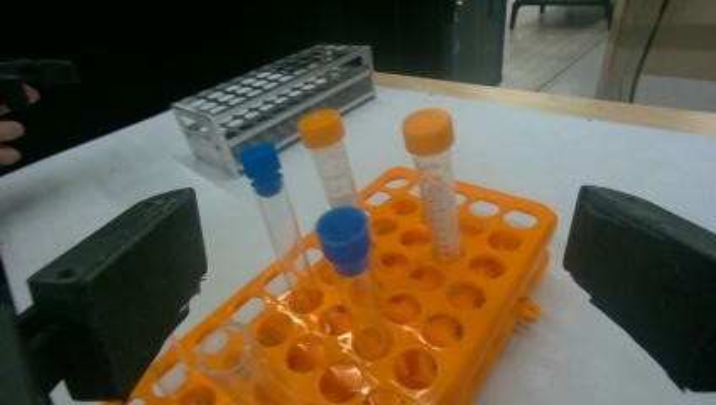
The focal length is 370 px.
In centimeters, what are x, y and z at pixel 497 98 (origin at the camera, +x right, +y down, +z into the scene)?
(19.8, -14.6, 51.7)

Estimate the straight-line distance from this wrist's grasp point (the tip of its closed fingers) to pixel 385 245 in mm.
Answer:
103

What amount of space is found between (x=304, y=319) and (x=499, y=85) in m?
2.248

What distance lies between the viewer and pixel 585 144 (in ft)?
1.156

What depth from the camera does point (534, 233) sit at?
0.659 ft

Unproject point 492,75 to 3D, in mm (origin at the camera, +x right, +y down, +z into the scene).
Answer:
(752, -710, 2042)

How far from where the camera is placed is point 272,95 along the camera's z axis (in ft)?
1.338

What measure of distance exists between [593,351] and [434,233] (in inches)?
4.28

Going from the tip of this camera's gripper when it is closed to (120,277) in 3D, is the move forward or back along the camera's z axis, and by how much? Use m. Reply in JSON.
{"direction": "back", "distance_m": 0.053}

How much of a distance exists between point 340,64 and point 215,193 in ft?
0.734

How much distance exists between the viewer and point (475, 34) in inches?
70.08

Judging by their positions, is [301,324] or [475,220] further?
[475,220]

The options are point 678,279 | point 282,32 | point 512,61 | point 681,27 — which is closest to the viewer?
point 678,279

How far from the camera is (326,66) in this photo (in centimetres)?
45.3

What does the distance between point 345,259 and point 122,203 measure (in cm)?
39.1

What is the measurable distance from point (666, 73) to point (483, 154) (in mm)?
1348

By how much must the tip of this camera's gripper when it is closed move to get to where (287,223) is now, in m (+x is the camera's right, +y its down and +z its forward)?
(-0.041, 0.003, 0.055)

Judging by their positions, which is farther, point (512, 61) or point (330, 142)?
point (512, 61)

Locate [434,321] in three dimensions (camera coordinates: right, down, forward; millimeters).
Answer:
(36, 56, 172)

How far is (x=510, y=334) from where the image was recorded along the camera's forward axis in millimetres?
210

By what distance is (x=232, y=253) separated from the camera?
1.003ft

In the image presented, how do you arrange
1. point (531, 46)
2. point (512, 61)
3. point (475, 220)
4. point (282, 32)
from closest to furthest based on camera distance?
1. point (475, 220)
2. point (282, 32)
3. point (512, 61)
4. point (531, 46)

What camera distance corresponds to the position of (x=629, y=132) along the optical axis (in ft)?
1.167

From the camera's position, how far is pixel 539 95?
0.506 m

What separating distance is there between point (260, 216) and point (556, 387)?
0.853 ft

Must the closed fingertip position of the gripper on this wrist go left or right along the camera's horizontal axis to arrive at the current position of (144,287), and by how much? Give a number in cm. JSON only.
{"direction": "left", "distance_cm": 4.7}

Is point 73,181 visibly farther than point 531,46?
No
